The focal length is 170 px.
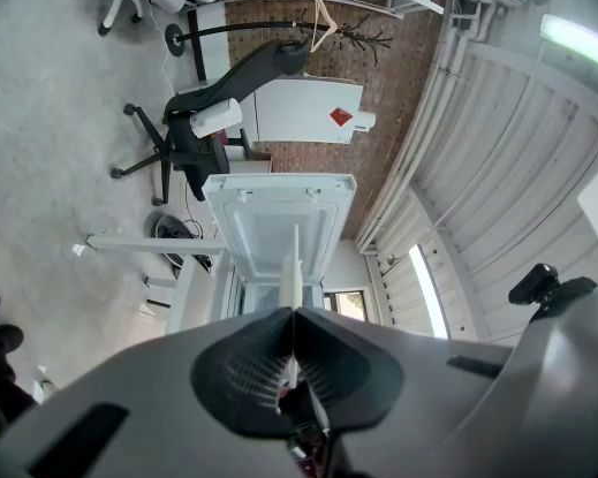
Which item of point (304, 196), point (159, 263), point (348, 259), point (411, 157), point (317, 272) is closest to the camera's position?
point (304, 196)

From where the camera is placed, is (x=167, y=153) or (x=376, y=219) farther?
(x=376, y=219)

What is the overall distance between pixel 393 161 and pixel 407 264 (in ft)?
5.07

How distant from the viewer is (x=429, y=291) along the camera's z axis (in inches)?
62.63

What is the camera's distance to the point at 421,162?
2009mm

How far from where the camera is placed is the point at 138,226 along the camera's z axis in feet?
2.55

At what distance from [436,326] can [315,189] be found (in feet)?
6.78

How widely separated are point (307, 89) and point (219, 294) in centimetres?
133.3

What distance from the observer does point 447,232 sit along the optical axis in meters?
1.69

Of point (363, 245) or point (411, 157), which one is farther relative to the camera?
point (363, 245)

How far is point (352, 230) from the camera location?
3444 mm

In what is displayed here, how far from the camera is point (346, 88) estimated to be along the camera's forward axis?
956 mm

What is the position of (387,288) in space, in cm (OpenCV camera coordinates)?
(162.4, 92.5, 299.1)

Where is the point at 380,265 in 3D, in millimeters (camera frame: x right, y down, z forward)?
(1609, 537, 3273)

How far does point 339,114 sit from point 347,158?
1.01 m

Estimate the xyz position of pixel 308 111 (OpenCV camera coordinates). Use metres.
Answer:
(0.079, -0.950, 1.096)

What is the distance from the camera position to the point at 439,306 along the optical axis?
1438 millimetres

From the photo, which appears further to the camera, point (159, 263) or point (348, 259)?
point (348, 259)

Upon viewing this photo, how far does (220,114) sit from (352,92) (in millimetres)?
973

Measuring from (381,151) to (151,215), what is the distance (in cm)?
251.8

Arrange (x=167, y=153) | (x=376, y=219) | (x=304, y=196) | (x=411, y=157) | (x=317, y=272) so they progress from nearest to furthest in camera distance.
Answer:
(x=304, y=196), (x=317, y=272), (x=167, y=153), (x=411, y=157), (x=376, y=219)

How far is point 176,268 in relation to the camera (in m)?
1.12

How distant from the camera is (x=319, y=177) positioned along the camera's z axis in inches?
9.50
